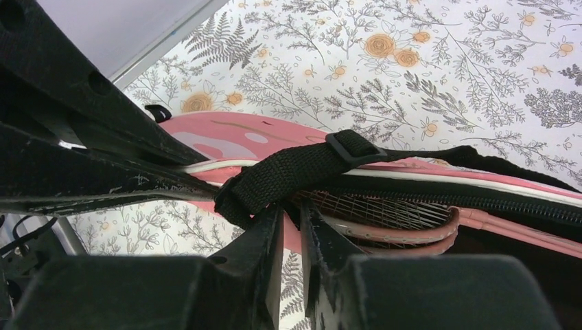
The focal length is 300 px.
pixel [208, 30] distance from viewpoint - 46.1 cm.
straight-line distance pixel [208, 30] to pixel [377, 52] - 25.9 cm.
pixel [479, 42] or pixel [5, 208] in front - Pixel [5, 208].
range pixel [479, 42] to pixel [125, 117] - 42.7 cm.
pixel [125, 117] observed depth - 11.2 cm.
